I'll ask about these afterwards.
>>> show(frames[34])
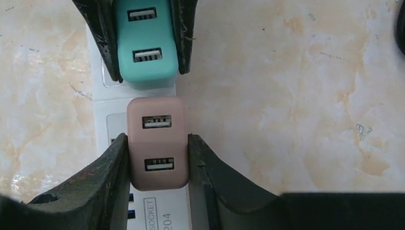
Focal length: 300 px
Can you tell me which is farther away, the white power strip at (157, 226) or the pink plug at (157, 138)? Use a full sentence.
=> In terms of distance to the camera, between the white power strip at (157, 226) and the pink plug at (157, 138) the larger belongs to the white power strip.
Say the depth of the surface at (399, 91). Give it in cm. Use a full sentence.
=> In camera coordinates, the surface at (399, 91) has a depth of 22.8 cm.
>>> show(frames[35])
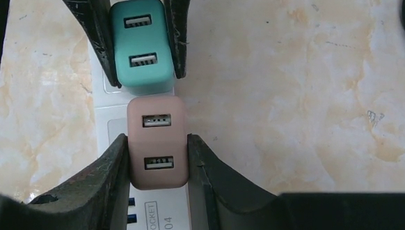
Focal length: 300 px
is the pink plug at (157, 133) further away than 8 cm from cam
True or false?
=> true
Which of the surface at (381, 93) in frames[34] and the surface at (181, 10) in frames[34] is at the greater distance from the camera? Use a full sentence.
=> Seen from the camera, of the surface at (381, 93) in frames[34] and the surface at (181, 10) in frames[34] the further one is the surface at (381, 93) in frames[34].
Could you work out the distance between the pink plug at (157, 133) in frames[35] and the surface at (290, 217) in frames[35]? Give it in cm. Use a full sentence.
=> The distance from the pink plug at (157, 133) in frames[35] to the surface at (290, 217) in frames[35] is 9.4 cm.
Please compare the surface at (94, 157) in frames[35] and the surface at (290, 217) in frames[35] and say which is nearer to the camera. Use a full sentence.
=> Between the surface at (290, 217) in frames[35] and the surface at (94, 157) in frames[35], the nearer to the camera turns out to be the surface at (290, 217) in frames[35].
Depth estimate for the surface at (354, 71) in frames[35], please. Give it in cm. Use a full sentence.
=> Along the camera's viewing axis, the surface at (354, 71) in frames[35] is 22.2 cm out.
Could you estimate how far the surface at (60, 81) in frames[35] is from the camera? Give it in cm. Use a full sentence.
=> The surface at (60, 81) in frames[35] sits 20.0 cm from the camera.
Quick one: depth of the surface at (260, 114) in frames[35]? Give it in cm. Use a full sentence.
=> In camera coordinates, the surface at (260, 114) in frames[35] has a depth of 21.4 cm.
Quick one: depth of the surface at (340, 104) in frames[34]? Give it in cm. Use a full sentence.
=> In camera coordinates, the surface at (340, 104) in frames[34] has a depth of 22.1 cm.
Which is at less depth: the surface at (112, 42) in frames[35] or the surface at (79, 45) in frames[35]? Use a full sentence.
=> Of the surface at (112, 42) in frames[35] and the surface at (79, 45) in frames[35], nearest the camera position is the surface at (112, 42) in frames[35].
